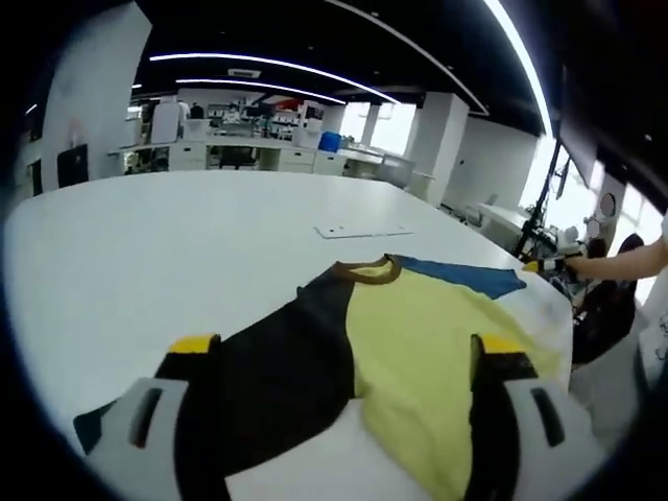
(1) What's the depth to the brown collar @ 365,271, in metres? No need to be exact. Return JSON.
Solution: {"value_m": 0.37}
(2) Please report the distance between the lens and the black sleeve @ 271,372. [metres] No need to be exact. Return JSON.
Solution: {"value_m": 0.18}
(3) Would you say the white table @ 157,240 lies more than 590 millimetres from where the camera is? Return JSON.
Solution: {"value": false}
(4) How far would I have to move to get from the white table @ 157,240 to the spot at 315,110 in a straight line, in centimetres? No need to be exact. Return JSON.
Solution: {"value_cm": 544}
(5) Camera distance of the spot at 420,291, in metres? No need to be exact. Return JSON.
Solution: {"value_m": 0.36}
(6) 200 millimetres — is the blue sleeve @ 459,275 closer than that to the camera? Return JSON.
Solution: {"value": false}
